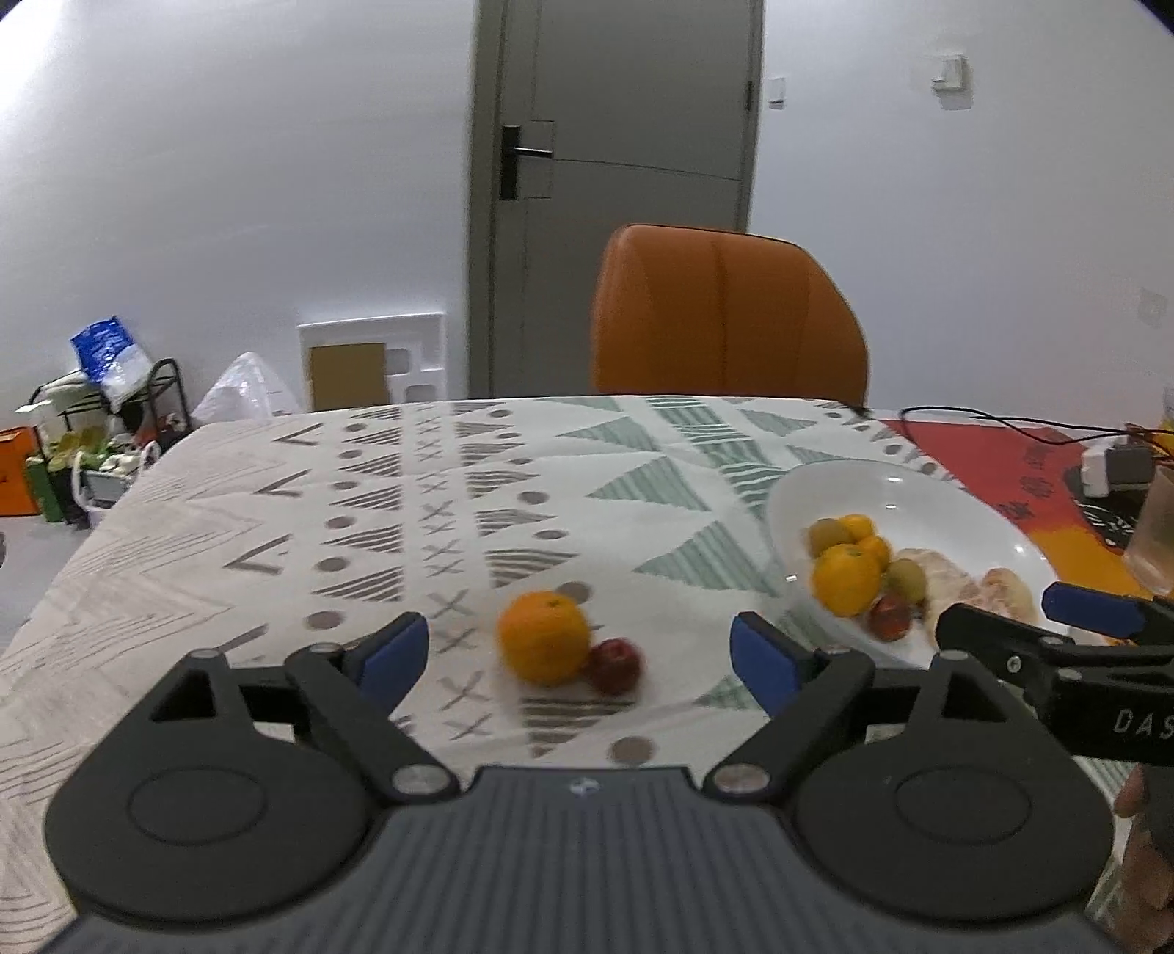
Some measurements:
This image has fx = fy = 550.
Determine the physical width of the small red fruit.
0.026 meters
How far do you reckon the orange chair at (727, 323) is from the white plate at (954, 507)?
0.541 meters
